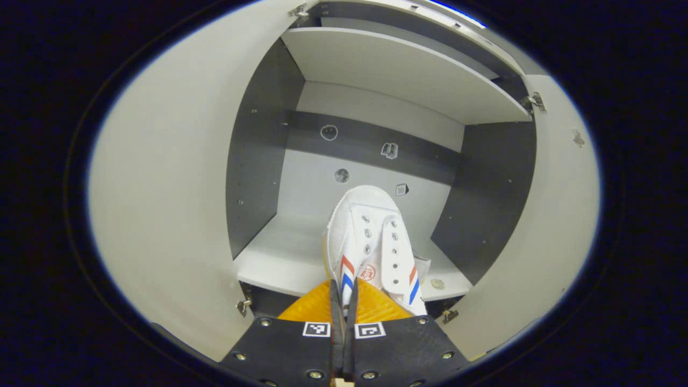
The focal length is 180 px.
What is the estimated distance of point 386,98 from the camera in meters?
0.233
